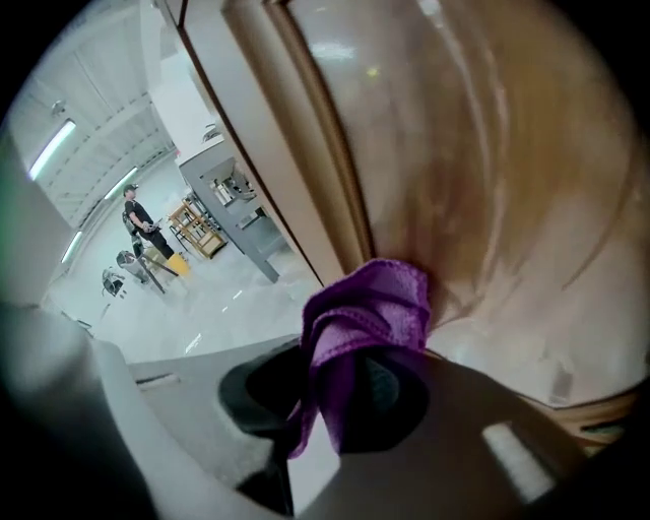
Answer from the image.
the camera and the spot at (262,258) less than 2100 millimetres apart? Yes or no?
Yes

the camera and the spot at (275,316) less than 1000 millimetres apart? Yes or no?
Yes

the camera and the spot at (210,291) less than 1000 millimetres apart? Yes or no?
No

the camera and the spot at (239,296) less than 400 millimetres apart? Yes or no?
No

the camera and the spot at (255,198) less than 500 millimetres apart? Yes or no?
No

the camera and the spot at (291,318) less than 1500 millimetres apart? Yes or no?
Yes

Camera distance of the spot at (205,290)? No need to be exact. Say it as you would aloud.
One thousand three hundred one millimetres

